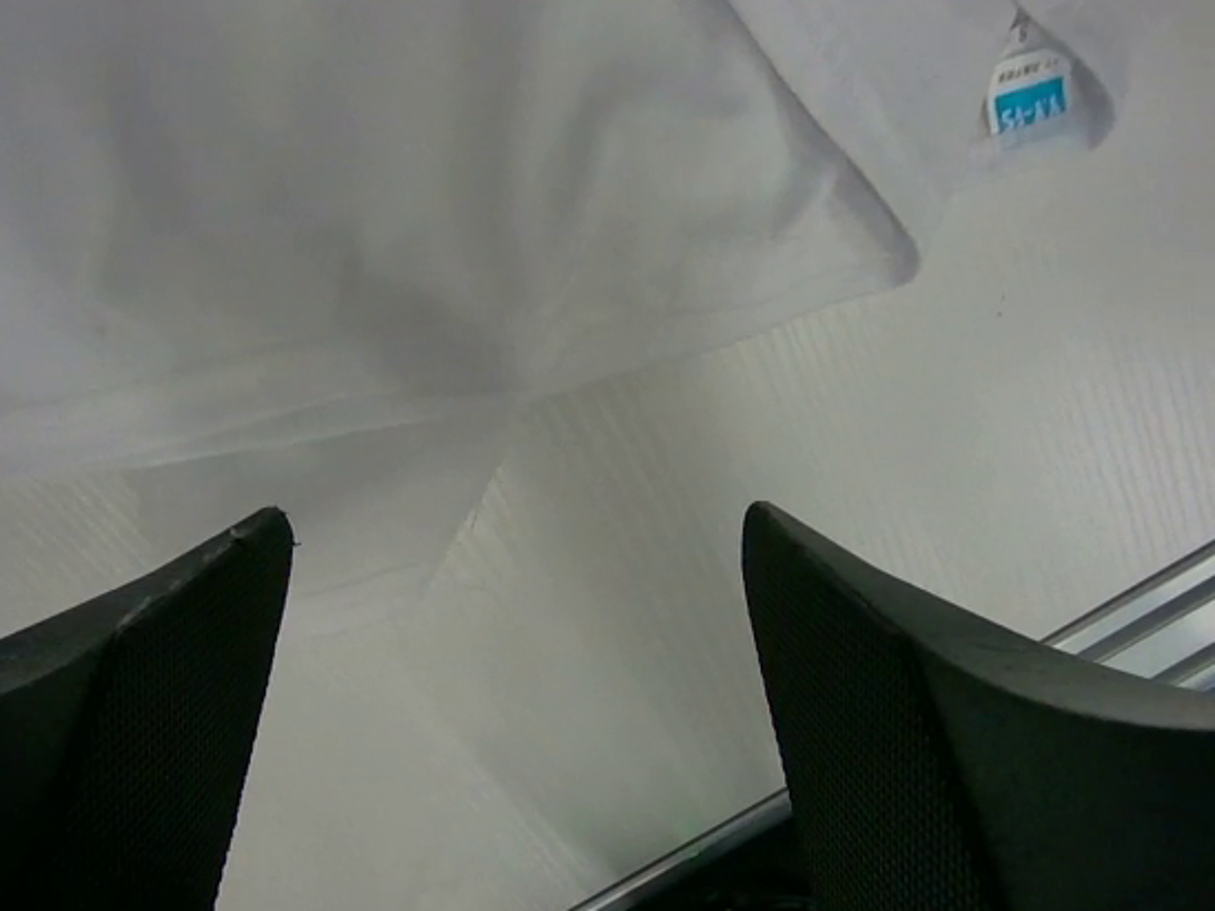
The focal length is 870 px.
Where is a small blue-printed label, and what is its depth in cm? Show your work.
Position in the image: (1034, 103)
Edges: (996, 115), (1064, 94)
Size in pixels = sqrt((1064 - 996)^2 + (115 - 94)^2) = 71 px
True size ≈ 2.0 cm
Depth = focal length * true size / size in pixels = 870 * 2.0 / 71 = 24.5 cm
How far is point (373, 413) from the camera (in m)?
0.23
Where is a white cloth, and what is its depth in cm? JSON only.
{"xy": [222, 167], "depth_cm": 19.9}
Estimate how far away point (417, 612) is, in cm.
25.1
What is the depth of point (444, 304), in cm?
22.0
